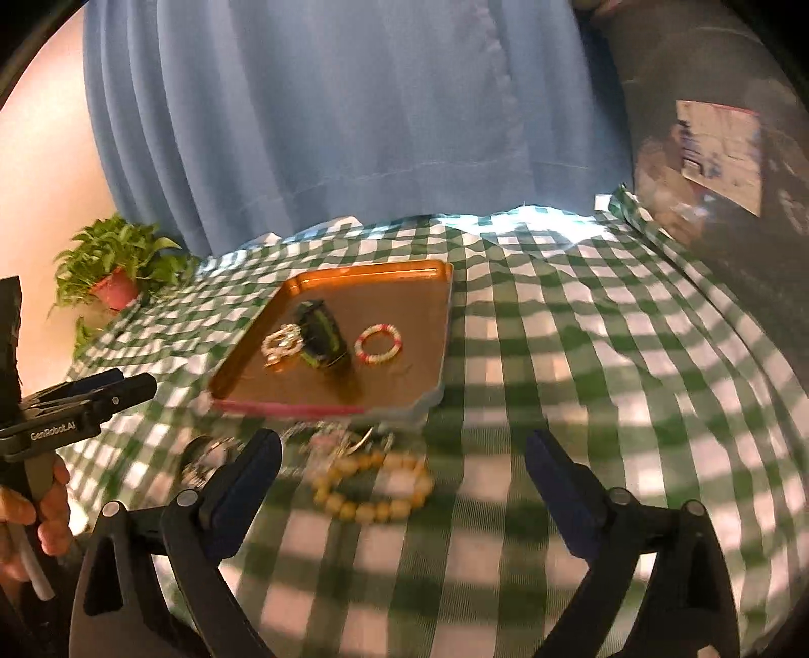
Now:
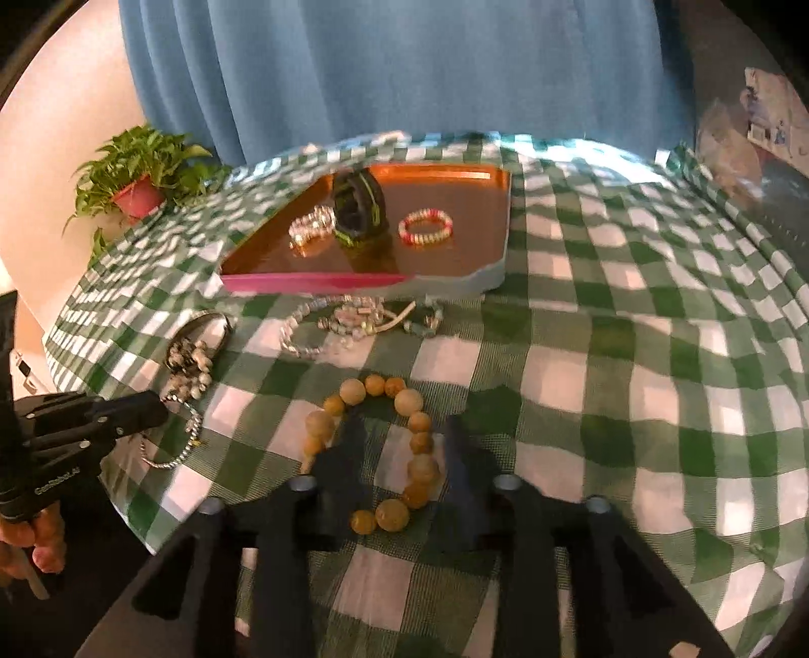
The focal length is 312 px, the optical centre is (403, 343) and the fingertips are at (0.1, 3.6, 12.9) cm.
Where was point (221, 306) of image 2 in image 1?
[217, 428]
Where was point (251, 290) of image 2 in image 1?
[239, 412]
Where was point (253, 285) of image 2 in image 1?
[240, 409]
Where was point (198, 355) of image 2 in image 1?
[207, 473]
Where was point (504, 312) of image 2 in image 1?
[442, 435]
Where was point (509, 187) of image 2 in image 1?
[451, 285]
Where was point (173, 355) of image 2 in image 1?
[184, 473]
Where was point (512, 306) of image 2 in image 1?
[449, 427]
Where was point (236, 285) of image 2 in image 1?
[225, 408]
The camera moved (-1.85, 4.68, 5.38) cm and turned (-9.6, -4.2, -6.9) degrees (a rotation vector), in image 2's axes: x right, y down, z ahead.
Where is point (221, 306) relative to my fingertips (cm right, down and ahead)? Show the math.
Same point in image 1: (217, 428)
Lens distortion: too large to triangulate
Estimated depth ≈ 23.1 cm
Right of the camera ≈ -15.4 cm
Down from the camera ≈ -3.1 cm
From the fingertips = (right, down, depth) − fingertips = (-15.4, -3.1, 23.1) − (0.1, 3.6, 12.9) = (-15.5, -6.7, 10.2) cm
Between the fingers? no
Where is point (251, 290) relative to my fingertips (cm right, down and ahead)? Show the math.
Same point in image 1: (239, 412)
Lens distortion: too large to triangulate
Estimated depth ≈ 23.6 cm
Right of the camera ≈ -12.7 cm
Down from the camera ≈ -4.5 cm
From the fingertips = (right, down, depth) − fingertips = (-12.7, -4.5, 23.6) − (0.1, 3.6, 12.9) = (-12.8, -8.1, 10.7) cm
Between the fingers? no
